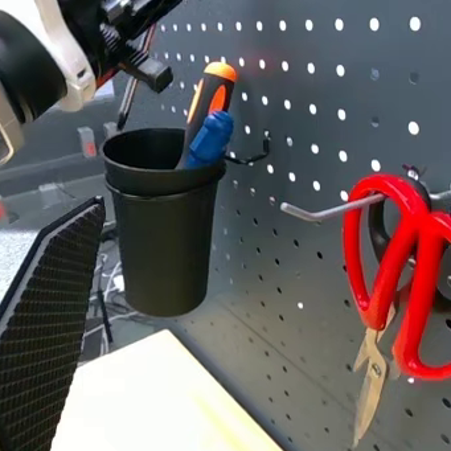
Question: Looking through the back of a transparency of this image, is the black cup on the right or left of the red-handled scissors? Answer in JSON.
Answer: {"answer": "right"}

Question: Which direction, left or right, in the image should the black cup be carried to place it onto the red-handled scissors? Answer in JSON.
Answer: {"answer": "right"}

